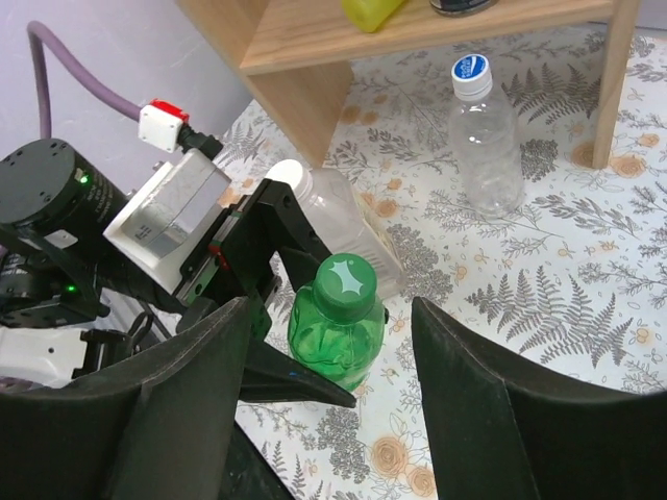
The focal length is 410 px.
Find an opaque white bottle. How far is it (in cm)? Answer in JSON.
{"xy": [344, 221], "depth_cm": 37.2}
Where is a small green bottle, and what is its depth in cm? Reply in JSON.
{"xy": [337, 320], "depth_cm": 20.5}
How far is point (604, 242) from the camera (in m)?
0.430
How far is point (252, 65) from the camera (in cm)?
47.2
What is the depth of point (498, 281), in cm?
46.2
